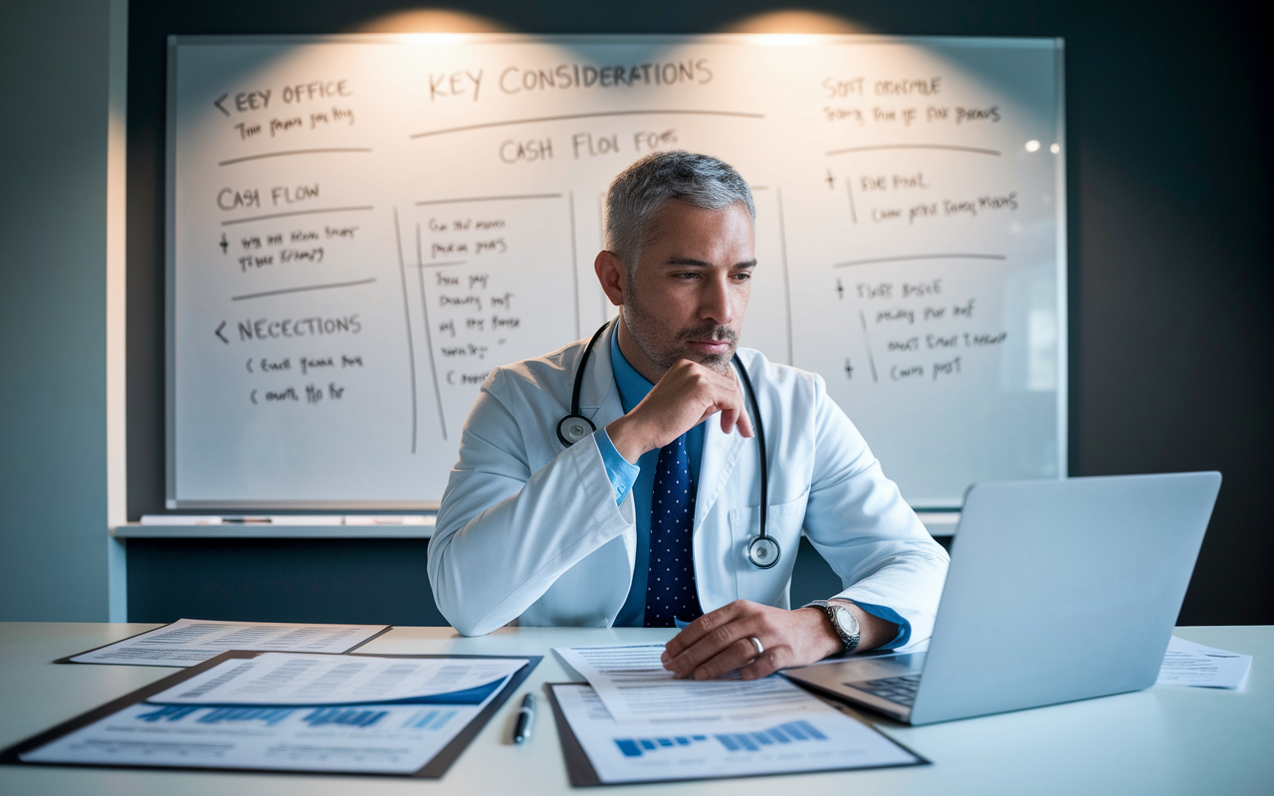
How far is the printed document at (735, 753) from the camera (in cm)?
69.4
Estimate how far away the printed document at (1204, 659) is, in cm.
99.1
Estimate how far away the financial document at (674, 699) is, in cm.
85.1
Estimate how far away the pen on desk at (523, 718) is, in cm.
74.8
